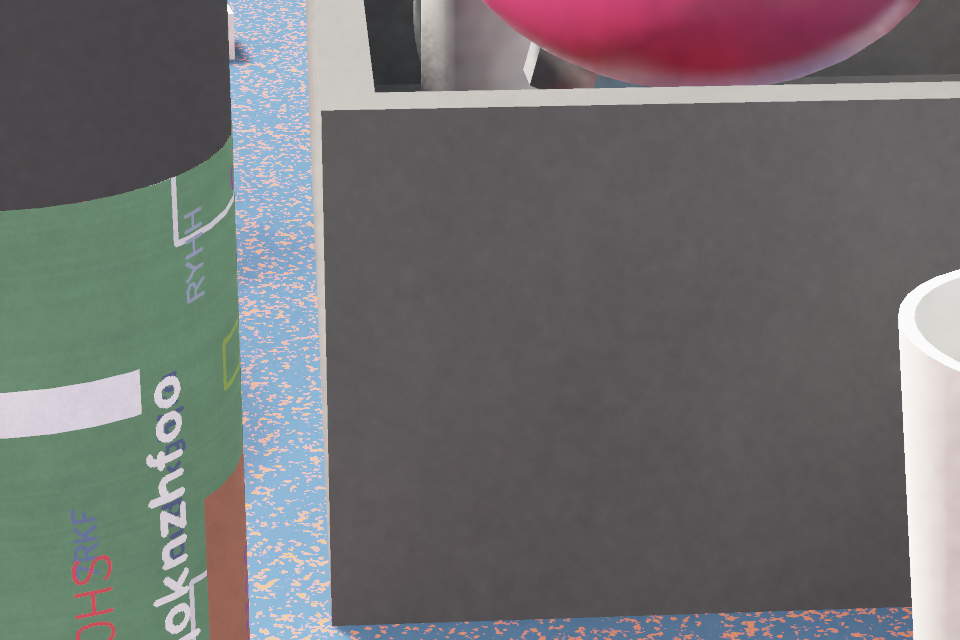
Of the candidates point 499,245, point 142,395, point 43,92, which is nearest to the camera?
point 43,92

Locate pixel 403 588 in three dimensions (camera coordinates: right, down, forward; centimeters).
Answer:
(-1.7, 5.9, 57.2)

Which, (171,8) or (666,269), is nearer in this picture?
(171,8)

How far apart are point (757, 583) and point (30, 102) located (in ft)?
0.828

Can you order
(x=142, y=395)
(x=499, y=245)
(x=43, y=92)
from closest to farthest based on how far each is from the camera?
(x=43, y=92) → (x=142, y=395) → (x=499, y=245)

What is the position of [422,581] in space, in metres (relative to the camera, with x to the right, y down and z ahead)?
(-0.013, 0.058, 0.571)

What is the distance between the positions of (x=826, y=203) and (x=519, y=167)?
0.066 m

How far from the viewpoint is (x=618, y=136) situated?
0.535 meters

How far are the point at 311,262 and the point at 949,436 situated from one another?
1.086 feet

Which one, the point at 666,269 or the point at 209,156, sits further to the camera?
the point at 666,269

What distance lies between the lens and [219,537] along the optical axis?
17.02 inches

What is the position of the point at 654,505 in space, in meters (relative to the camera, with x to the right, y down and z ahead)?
(0.038, 0.041, 0.568)

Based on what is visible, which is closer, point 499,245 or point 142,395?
point 142,395

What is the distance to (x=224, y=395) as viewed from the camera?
1.399 feet

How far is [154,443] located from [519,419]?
0.158 m

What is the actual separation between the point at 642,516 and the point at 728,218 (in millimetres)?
71

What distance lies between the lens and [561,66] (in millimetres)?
724

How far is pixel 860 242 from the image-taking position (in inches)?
21.57

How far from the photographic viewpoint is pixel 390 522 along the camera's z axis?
565 mm

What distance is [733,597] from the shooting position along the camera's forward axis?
0.579m

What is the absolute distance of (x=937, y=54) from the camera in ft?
3.096

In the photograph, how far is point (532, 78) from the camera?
0.728 metres
